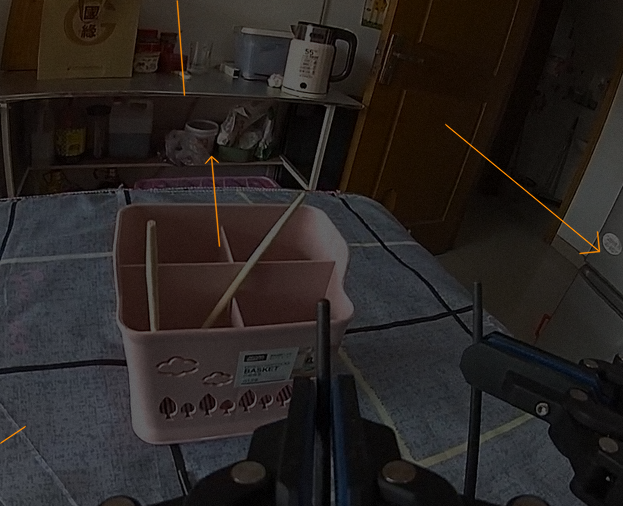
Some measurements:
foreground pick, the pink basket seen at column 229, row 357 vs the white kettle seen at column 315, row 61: The pink basket
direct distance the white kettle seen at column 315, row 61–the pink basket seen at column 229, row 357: 114.8 cm
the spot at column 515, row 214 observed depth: 301.1 cm
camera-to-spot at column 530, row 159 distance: 335.7 cm
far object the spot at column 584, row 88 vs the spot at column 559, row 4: The spot at column 584, row 88
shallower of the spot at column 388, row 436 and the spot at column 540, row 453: The spot at column 388, row 436
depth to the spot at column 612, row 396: 12.6 cm
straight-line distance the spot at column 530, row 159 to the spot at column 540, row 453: 364.4 cm
